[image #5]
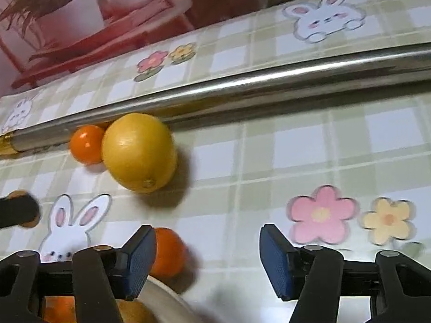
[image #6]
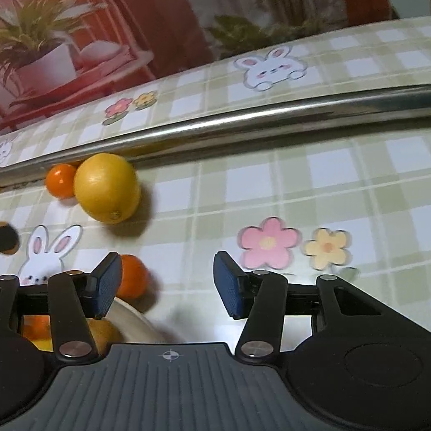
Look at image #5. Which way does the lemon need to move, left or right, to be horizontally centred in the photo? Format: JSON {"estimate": "right"}
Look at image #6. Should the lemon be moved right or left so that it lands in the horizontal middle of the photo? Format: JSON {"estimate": "right"}
